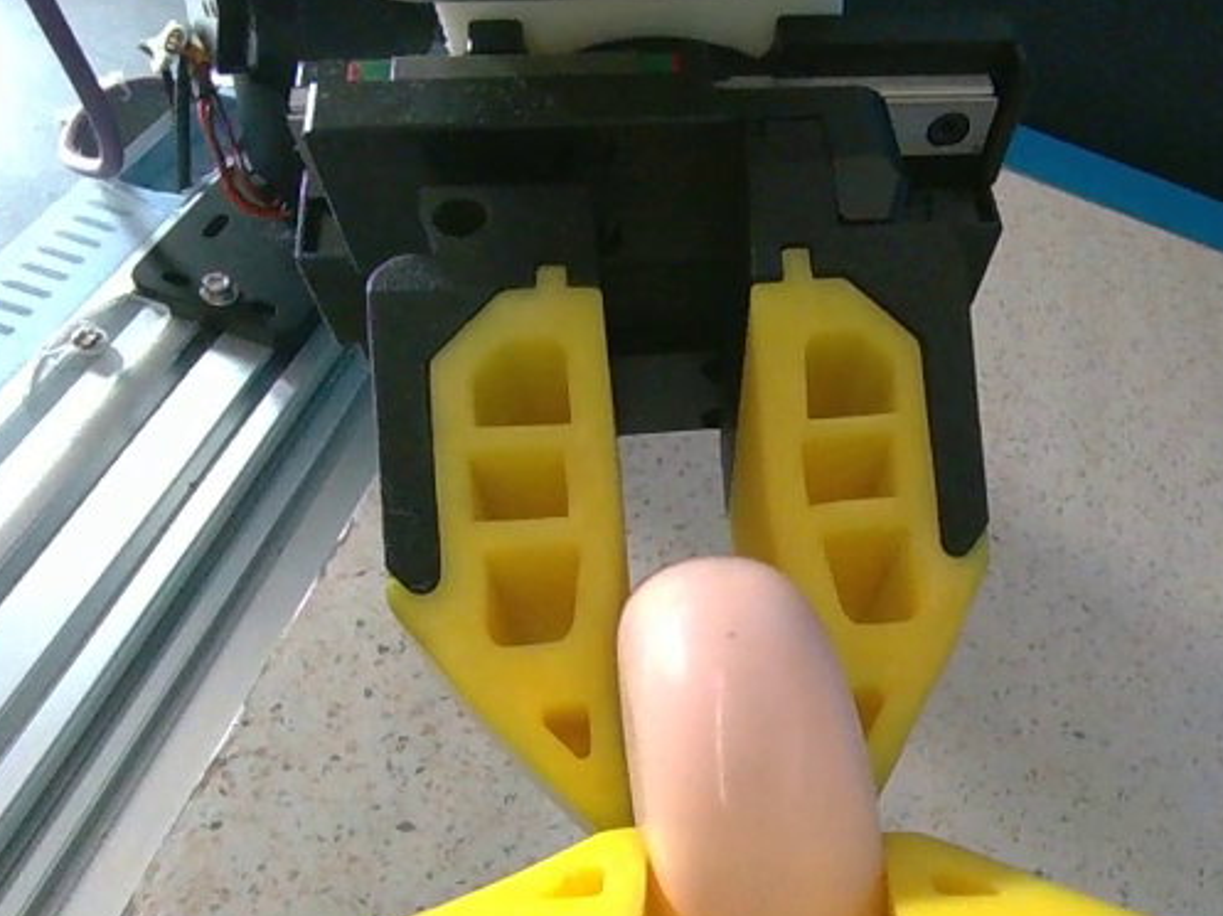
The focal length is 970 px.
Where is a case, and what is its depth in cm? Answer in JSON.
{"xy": [746, 789], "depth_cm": 7.8}
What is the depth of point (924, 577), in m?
0.11
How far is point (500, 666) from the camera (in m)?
0.10
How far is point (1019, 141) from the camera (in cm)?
67.8
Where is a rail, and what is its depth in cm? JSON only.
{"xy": [111, 419], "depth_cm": 35.1}
